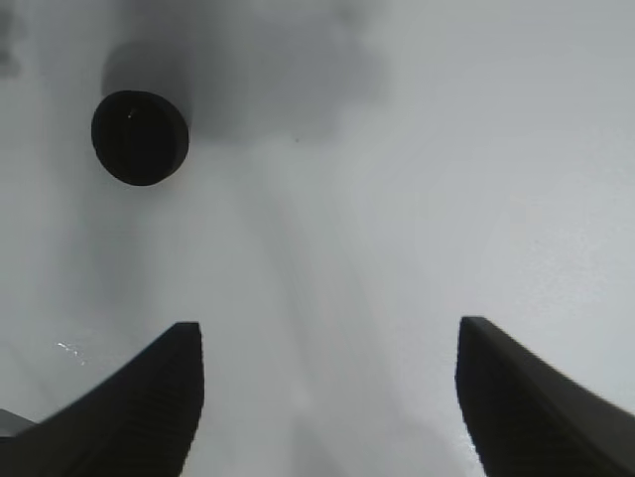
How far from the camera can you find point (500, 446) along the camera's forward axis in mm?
97

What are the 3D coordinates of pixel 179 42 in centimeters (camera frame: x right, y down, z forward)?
(-8.1, -10.5, 29.2)

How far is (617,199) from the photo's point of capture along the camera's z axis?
0.263 m

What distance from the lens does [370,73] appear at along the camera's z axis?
269 millimetres

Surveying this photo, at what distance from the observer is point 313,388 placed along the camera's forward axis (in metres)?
0.338

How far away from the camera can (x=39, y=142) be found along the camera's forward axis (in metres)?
0.321

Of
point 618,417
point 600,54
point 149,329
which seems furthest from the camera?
point 149,329

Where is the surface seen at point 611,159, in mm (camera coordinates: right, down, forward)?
(150, -32, 257)

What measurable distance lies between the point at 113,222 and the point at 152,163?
2.88 inches

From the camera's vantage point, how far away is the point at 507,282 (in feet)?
0.953

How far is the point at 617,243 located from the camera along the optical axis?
10.66 inches

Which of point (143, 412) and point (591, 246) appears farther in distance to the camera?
point (591, 246)

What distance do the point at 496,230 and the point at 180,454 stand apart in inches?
8.85

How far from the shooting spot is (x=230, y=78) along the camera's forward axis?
29.1cm

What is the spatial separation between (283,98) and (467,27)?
10.5 centimetres

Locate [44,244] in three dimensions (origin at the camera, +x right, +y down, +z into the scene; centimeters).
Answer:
(-18.9, 1.6, 34.7)

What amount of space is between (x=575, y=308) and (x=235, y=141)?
220 mm

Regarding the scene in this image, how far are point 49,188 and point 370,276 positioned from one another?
220 millimetres

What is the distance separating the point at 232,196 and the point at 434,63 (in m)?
0.140

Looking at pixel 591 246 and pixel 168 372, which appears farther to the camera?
pixel 591 246

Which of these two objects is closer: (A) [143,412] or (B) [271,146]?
(A) [143,412]

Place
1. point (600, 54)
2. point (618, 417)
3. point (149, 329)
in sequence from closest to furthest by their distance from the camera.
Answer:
point (618, 417) < point (600, 54) < point (149, 329)

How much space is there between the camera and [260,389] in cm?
34.6
